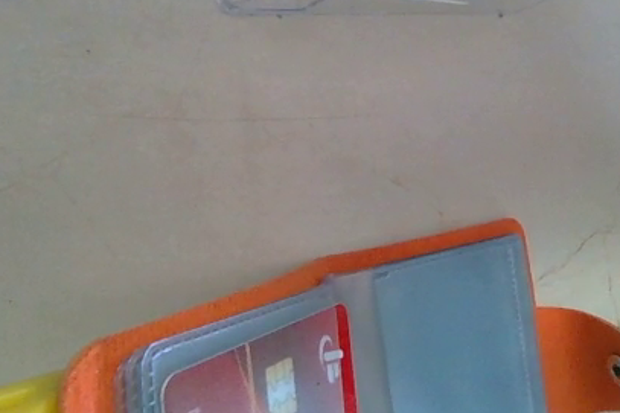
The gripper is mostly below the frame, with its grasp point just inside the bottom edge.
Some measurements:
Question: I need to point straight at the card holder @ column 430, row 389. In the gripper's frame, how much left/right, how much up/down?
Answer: Right 6 mm, down 43 mm.

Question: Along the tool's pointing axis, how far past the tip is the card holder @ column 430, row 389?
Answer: Approximately 44 mm.

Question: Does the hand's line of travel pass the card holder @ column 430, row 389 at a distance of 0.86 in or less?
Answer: No.

